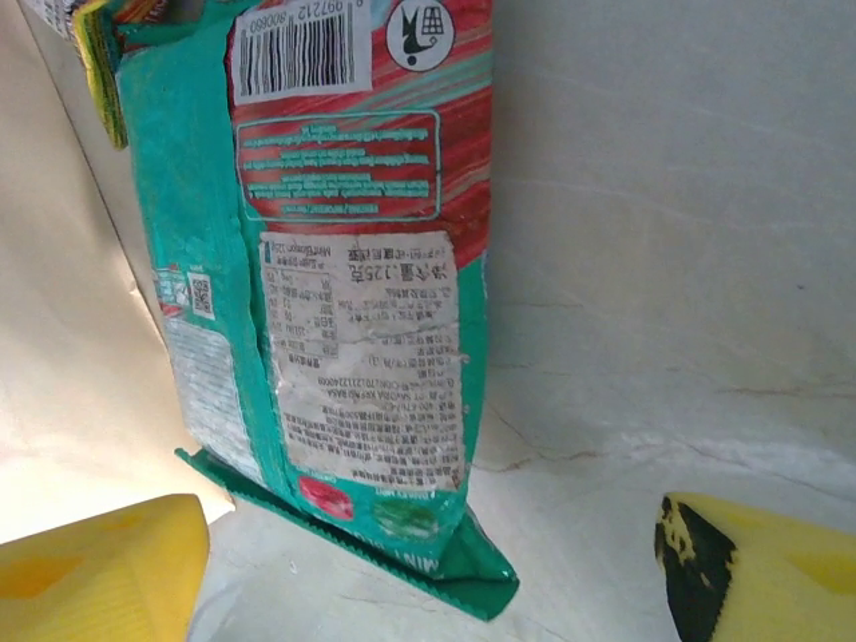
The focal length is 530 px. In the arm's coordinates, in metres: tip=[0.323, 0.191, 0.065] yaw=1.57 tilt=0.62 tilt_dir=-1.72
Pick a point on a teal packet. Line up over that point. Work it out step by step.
Teal packet: pixel (348, 335)
Going straight down, the gripper lands at: (548, 399)
Gap right in the image ≈ -0.030 m
Gap up in the image ≈ 0.024 m
Image right, in the arm's axes = (cos(yaw), sin(yaw)) = (cos(1.57), sin(1.57)) = (0.001, 1.000)
Image up, in the arm's axes = (-sin(yaw), cos(yaw)) = (-1.000, 0.001)
Move = gap right × image right + gap up × image up = -0.030 × (0.001, 1.000) + 0.024 × (-1.000, 0.001) = (-0.024, -0.030) m
New position = tip + move = (0.323, 0.191) + (-0.024, -0.030) = (0.299, 0.161) m
Length of the move = √((-0.024)² + (-0.030)²) = 0.038 m
Already lined up (within 0.02 m)? 0.038 ≥ 0.02, so no
